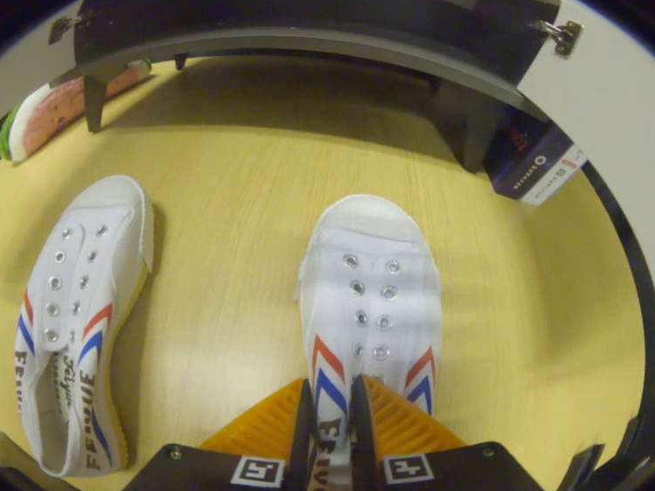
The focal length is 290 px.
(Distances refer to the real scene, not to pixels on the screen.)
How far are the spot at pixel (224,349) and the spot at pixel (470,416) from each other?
Just about 173 millimeters.

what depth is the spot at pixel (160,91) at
Looks like 299 millimeters.

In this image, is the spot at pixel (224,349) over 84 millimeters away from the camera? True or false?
true

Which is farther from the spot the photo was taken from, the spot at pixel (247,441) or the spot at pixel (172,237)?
The spot at pixel (172,237) is the farther one.

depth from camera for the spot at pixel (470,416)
Looks like 142 millimeters.

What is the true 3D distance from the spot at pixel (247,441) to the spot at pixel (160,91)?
About 462 millimeters apart.

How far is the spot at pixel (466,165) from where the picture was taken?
289 millimeters or so.

